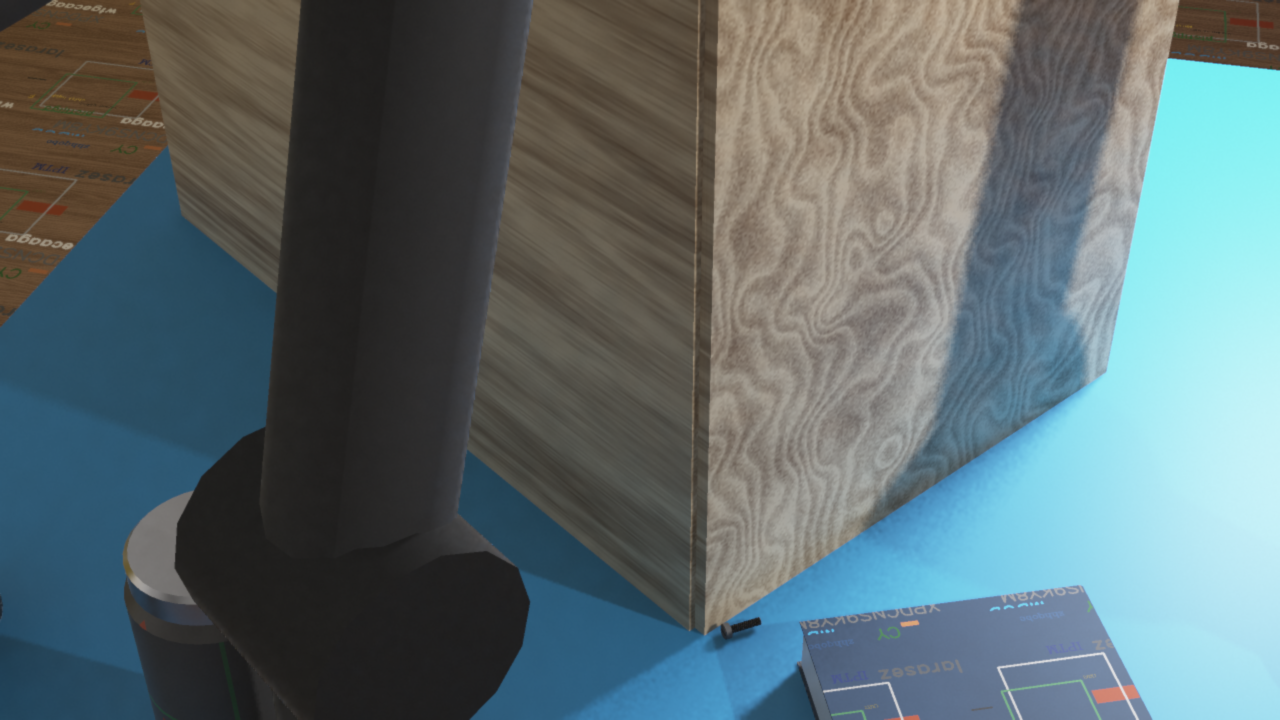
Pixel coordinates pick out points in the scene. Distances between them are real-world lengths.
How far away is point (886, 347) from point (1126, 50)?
182mm

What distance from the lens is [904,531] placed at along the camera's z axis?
0.874 m

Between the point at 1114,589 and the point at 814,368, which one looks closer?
the point at 814,368

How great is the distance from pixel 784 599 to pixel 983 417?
5.95 inches

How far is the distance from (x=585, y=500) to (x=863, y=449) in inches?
5.31

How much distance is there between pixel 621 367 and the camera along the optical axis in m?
0.771

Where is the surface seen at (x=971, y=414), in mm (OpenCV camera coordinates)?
(168, 28, 893)

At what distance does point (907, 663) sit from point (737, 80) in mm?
275

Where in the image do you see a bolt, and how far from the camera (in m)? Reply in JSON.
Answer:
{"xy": [738, 627], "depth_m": 0.816}

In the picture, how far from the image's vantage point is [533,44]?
0.720 meters

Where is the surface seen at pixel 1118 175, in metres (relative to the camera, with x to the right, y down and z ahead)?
(0.238, -0.092, 0.879)

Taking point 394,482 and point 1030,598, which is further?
point 1030,598

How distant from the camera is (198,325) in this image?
3.330ft

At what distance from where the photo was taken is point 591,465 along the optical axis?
82.9cm

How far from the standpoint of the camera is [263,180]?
38.87 inches

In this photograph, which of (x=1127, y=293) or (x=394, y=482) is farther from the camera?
(x=1127, y=293)

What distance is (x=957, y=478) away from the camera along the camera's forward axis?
90.5cm

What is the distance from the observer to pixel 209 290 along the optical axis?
41.05 inches
